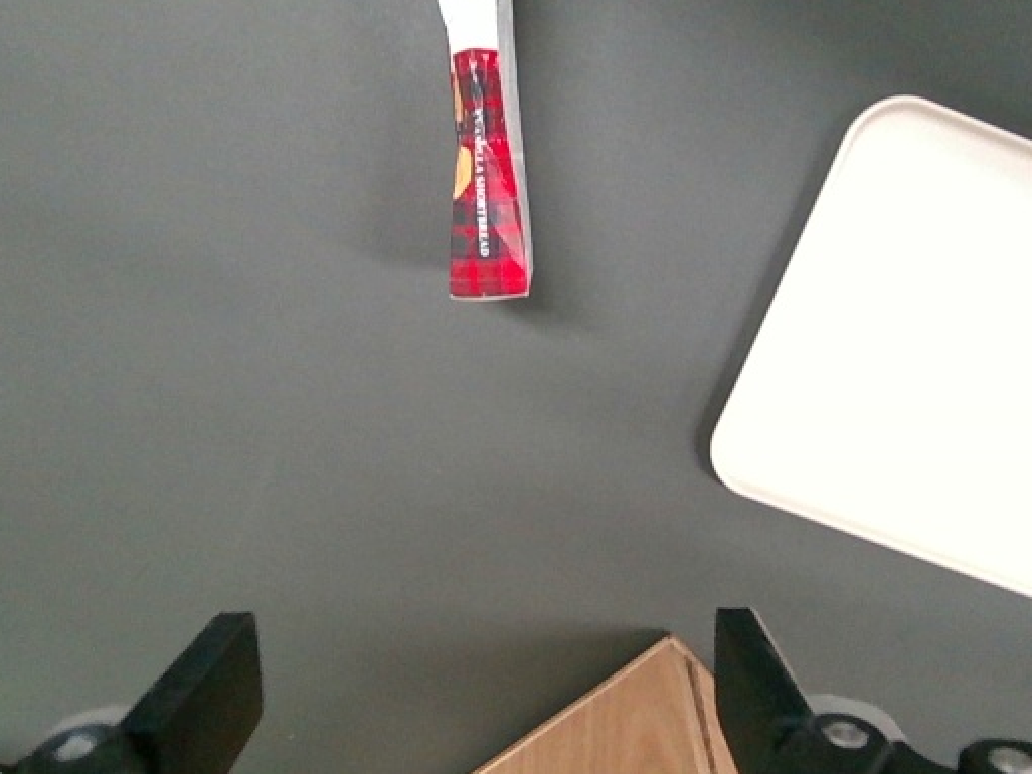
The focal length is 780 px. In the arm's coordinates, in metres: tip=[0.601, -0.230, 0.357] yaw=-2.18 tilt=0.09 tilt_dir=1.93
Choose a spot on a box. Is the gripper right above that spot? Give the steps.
Box: at (473, 99)
Spot straight below the gripper: (544, 320)
Offset right in the picture ≈ -0.028 m
Offset up in the picture ≈ 0.126 m
Picture right, in the arm's axes = (cos(yaw), sin(yaw)) = (cos(-2.18), sin(-2.18)) = (-0.572, -0.820)
Picture up, in the arm's axes = (-sin(yaw), cos(yaw)) = (0.820, -0.572)
Move = offset right * picture right + offset up * picture up = -0.028 * (-0.572, -0.820) + 0.126 * (0.820, -0.572) = (0.119, -0.049) m
Goal = tip + move = (0.601, -0.230) + (0.119, -0.049) = (0.720, -0.279) m
Distance to move = sqrt(0.119^2 + (-0.049)^2) = 0.129 m
Lined up (within 0.02 m)? 0.129 >= 0.02, so no
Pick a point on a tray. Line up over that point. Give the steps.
Tray: at (976, 358)
Spot straight below the gripper: (544, 320)
Offset right in the picture ≈ 0.274 m
Offset up in the picture ≈ -0.024 m
Picture right, in the arm's axes = (cos(yaw), sin(yaw)) = (cos(-2.18), sin(-2.18)) = (-0.572, -0.820)
Picture up, in the arm's axes = (-sin(yaw), cos(yaw)) = (0.820, -0.572)
Move = offset right * picture right + offset up * picture up = 0.274 * (-0.572, -0.820) + (-0.024) * (0.820, -0.572) = (-0.176, -0.211) m
Goal = tip + move = (0.601, -0.230) + (-0.176, -0.211) = (0.425, -0.441) m
Distance to move = sqrt((-0.176)^2 + (-0.211)^2) = 0.275 m
Lined up to begin with (within 0.02 m)? 0.275 >= 0.02, so no
